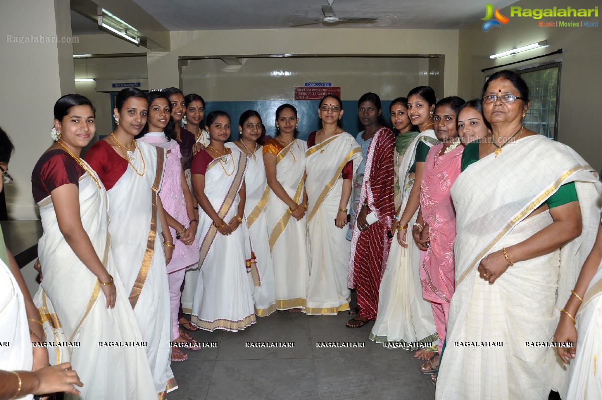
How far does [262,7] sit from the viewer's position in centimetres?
550

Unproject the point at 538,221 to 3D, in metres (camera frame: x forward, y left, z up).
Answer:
(1.96, -0.99, -0.09)

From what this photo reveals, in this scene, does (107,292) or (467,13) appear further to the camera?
(467,13)

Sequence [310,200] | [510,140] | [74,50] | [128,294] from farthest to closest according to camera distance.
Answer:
[74,50], [310,200], [128,294], [510,140]

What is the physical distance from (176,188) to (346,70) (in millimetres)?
5900

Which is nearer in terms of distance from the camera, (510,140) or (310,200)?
(510,140)

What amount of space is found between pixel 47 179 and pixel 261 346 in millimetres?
1881

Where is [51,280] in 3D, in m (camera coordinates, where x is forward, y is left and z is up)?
(2.09, 1.10, -0.36)

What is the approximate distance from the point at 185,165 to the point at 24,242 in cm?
118

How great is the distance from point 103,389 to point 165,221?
3.42 feet

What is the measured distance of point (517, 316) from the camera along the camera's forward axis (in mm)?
1994

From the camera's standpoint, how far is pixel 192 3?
531cm

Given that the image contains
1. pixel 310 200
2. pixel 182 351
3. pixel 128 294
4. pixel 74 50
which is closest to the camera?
pixel 128 294

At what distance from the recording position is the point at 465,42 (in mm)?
6676

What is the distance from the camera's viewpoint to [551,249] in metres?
1.87

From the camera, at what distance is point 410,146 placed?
10.2 ft

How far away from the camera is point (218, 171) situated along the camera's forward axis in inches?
137

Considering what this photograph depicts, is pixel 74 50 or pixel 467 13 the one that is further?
pixel 74 50

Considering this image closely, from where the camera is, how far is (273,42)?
268 inches

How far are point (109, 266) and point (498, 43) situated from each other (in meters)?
5.37

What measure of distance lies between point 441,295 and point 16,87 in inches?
131

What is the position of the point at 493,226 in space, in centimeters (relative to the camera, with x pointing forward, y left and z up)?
(199, -81, -11)

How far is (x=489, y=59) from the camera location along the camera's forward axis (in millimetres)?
6016
